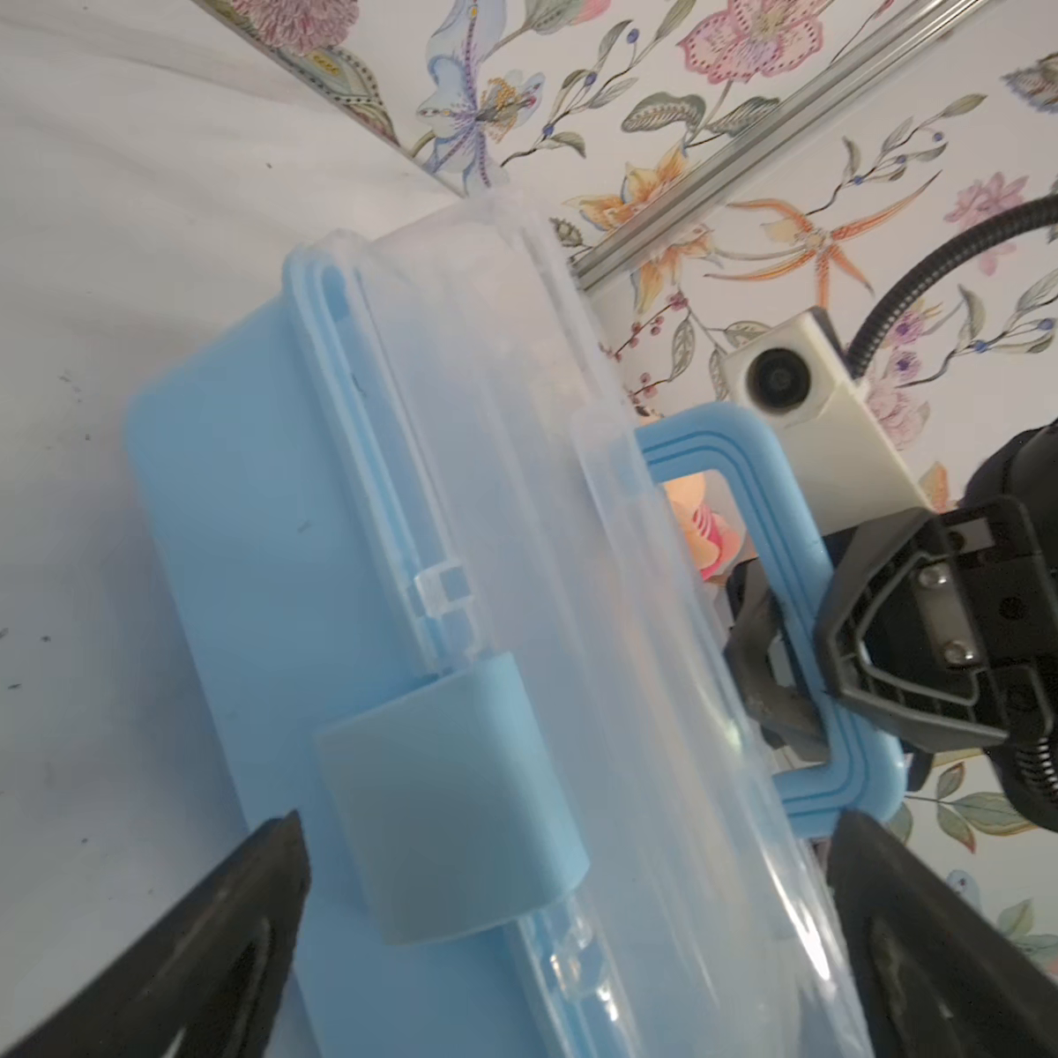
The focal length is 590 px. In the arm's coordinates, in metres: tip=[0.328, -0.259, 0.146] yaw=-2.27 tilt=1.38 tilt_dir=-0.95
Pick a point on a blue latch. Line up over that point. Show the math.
Blue latch: at (455, 806)
Going straight down, the gripper lands at: (129, 976)
Offset right in the picture ≈ 0.000 m
Offset up in the picture ≈ 0.013 m
Picture right, in the arm's axes = (cos(yaw), sin(yaw)) = (cos(-2.27), sin(-2.27)) = (-0.644, -0.765)
Picture up, in the arm's axes = (-sin(yaw), cos(yaw)) = (0.765, -0.644)
Move = offset right × picture right + offset up × picture up = 0.000 × (-0.644, -0.765) + 0.013 × (0.765, -0.644) = (0.010, -0.008) m
New position = tip + move = (0.328, -0.259) + (0.010, -0.008) = (0.338, -0.267) m
Length of the move = √(0.010² + (-0.008)²) = 0.013 m
Lined up before moving (within 0.02 m)? 0.013 < 0.02, so yes
